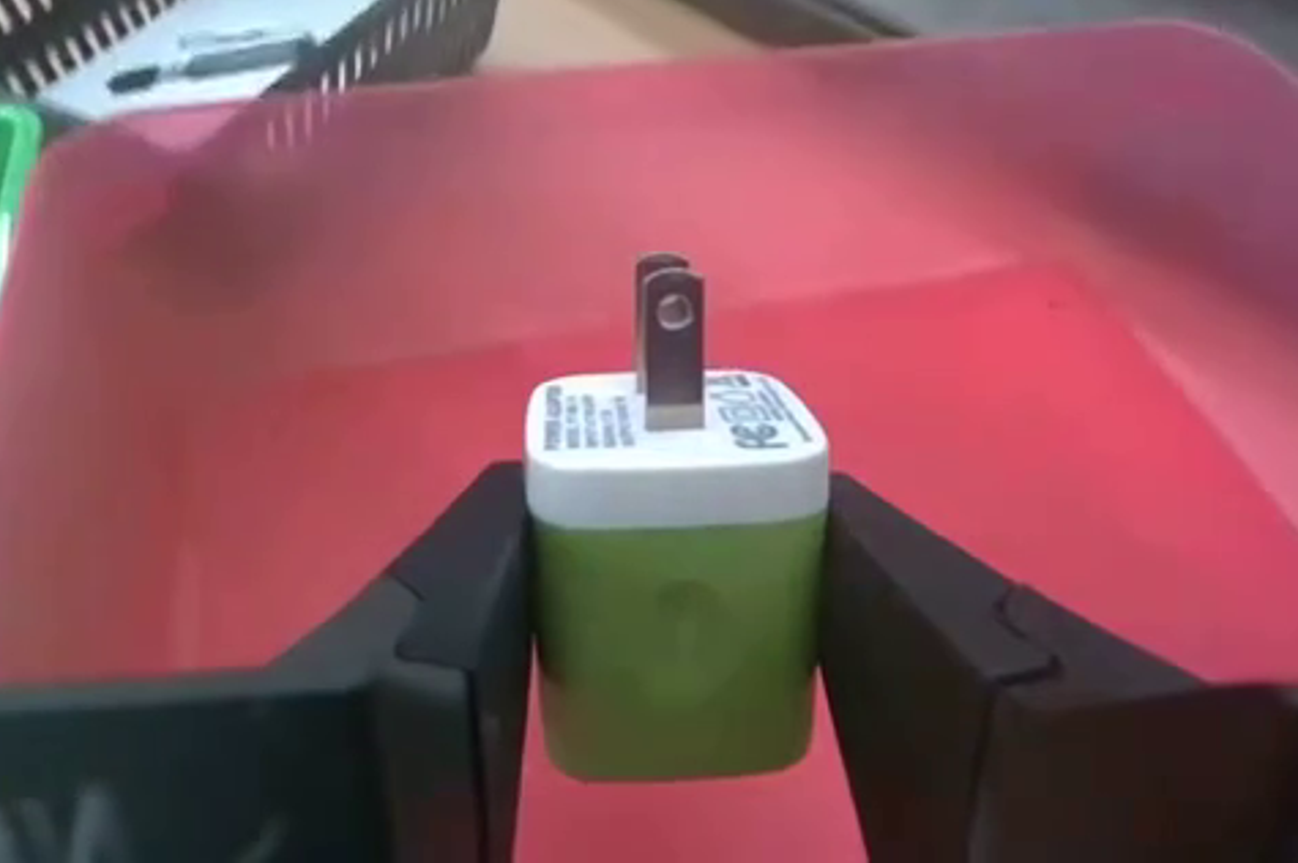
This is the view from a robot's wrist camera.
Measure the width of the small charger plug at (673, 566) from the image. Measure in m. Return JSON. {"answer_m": 0.030}
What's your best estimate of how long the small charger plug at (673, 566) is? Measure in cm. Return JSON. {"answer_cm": 5.6}
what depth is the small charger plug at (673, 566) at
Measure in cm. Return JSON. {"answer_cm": 9.0}
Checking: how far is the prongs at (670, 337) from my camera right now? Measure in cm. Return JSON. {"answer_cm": 9.6}
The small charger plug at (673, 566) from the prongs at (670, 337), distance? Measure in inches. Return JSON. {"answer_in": 0.9}
